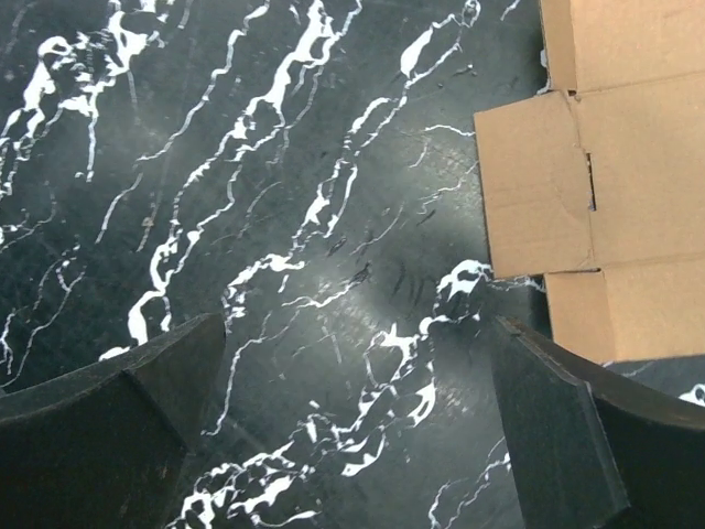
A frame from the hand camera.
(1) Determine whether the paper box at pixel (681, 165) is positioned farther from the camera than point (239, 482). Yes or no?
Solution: no
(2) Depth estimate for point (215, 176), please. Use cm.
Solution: approx. 29.0 centimetres
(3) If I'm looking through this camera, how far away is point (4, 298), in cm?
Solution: approx. 33.1 centimetres
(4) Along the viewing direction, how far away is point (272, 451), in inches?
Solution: approx. 11.6 inches
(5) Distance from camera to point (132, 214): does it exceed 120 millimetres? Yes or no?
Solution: yes
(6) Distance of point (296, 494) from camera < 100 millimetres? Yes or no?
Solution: no
